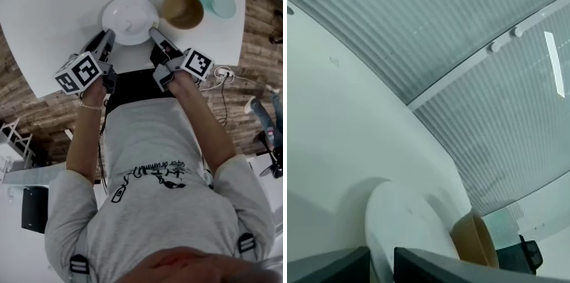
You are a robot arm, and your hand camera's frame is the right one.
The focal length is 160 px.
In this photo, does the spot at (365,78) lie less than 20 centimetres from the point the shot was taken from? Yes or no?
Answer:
no
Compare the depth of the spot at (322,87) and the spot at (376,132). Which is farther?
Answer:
The spot at (376,132) is the farther one.
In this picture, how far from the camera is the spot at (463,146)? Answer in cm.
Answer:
Somewhere near 78.3 centimetres.
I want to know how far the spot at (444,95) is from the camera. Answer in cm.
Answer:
Its depth is about 62.3 centimetres.
